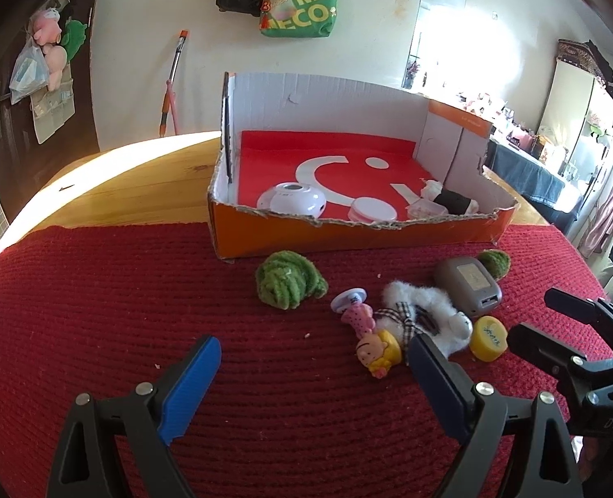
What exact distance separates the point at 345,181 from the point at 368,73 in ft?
3.95

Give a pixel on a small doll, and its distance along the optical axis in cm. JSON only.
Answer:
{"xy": [377, 349], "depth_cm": 11.1}

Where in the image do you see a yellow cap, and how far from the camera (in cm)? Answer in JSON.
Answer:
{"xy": [488, 337], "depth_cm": 12.3}

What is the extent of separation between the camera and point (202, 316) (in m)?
0.13

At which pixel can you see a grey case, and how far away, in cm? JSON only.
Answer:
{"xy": [467, 286], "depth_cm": 14.5}

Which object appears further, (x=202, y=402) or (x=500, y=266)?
(x=500, y=266)

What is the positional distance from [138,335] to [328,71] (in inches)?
51.81

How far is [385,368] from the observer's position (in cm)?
10.8

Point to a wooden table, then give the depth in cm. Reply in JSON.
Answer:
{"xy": [149, 175], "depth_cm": 26.5}

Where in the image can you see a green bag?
(301,12)

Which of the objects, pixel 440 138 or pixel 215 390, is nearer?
pixel 215 390

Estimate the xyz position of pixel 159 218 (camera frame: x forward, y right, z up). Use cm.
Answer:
(19.9, -13.2, 2.9)

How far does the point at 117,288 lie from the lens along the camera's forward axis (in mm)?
136

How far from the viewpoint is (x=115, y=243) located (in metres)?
0.17

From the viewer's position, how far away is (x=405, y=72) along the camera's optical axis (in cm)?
108.7

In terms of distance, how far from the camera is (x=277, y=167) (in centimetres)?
27.8

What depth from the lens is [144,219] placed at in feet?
0.65

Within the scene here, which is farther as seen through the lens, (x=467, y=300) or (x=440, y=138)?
(x=440, y=138)

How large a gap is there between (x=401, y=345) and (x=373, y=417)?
0.133 ft

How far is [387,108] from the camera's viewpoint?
0.31m

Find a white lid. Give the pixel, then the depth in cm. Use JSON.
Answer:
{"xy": [373, 210], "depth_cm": 19.8}

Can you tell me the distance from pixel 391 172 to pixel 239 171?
0.622 feet

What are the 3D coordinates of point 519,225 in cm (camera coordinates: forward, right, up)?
(27.3, 31.3, 4.1)
